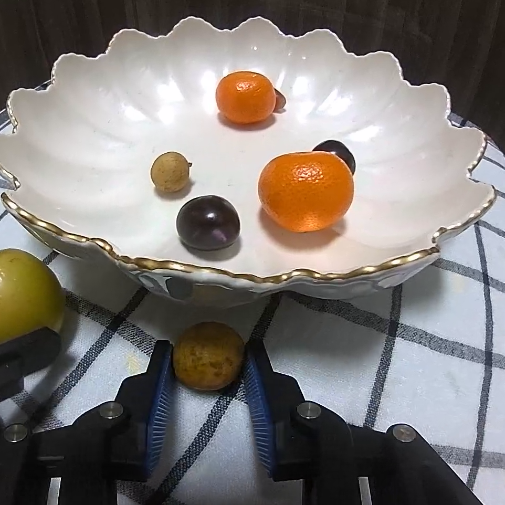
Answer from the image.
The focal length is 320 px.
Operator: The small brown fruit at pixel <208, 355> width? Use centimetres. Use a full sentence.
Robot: Edge to edge, the small brown fruit at pixel <208, 355> spans 2.6cm.
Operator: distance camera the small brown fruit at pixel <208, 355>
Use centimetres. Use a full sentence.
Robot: Relative to the camera, the small brown fruit at pixel <208, 355> sits at a depth of 10.9cm.
